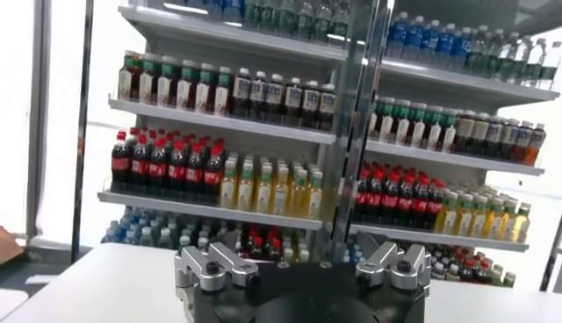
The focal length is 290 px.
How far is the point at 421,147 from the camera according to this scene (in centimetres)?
125.7

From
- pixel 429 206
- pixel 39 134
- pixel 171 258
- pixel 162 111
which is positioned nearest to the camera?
pixel 171 258

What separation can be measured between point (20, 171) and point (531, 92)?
2.64m

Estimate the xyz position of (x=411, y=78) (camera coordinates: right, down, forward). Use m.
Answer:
(0.570, -0.381, 1.280)

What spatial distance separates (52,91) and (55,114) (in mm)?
125

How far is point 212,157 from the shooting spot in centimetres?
113.1

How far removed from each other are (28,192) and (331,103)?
1764 millimetres

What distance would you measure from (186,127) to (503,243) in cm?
154.2

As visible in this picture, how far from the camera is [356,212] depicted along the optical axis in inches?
48.12

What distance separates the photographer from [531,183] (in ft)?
5.58

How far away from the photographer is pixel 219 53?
4.386 ft

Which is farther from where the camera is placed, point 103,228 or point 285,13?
point 103,228

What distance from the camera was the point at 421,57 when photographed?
48.14 inches

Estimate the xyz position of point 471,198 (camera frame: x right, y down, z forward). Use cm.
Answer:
(82.3, 15.2, 125.5)

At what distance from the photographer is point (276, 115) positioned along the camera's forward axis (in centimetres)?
116.3

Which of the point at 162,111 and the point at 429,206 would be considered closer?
the point at 162,111

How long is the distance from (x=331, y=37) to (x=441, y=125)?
606mm

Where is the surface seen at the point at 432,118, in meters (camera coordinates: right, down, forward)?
(0.643, -0.195, 1.239)

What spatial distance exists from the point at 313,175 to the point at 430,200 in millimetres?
530

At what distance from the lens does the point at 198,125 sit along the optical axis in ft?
4.51

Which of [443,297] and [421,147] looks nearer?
[443,297]

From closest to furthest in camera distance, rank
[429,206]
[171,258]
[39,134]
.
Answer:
[171,258]
[429,206]
[39,134]

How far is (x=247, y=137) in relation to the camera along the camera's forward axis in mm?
1413
